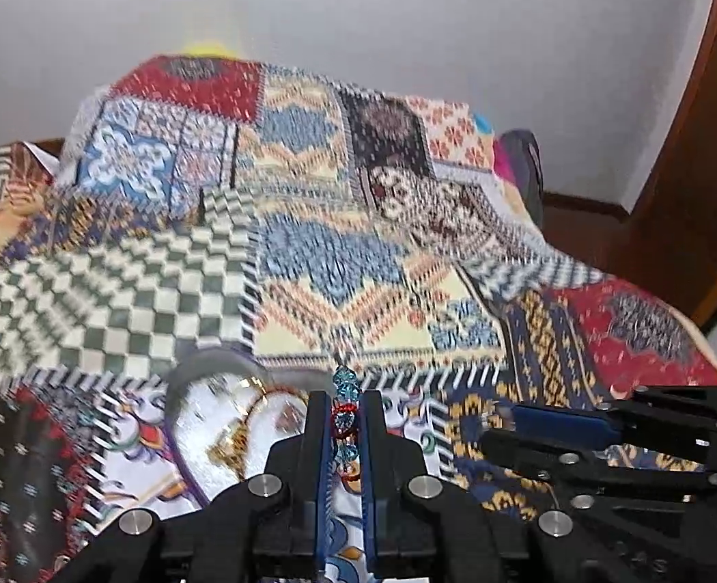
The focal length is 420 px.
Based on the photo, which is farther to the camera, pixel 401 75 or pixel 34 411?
pixel 401 75

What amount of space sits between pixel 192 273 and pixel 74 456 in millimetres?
138

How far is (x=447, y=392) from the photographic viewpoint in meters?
0.252

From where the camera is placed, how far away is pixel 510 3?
1171 mm

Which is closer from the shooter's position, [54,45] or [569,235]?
[54,45]

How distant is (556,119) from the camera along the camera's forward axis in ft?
5.065

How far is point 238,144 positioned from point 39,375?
1.478ft

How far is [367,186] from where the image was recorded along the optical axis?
0.580 m

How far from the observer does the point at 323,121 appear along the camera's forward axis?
24.58 inches

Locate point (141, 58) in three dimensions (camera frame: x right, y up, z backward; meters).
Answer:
(-0.699, 0.764, -1.080)

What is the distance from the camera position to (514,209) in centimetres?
66.5

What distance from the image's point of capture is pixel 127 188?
0.420m

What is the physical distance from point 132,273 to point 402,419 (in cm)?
19.9

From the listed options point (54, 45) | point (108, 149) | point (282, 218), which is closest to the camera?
point (282, 218)

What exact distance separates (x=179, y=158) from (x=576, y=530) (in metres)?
0.571

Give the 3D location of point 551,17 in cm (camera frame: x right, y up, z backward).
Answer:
(73.5, 103.6, -121.6)

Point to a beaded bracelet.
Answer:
(345,406)

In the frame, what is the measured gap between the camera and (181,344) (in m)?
0.240
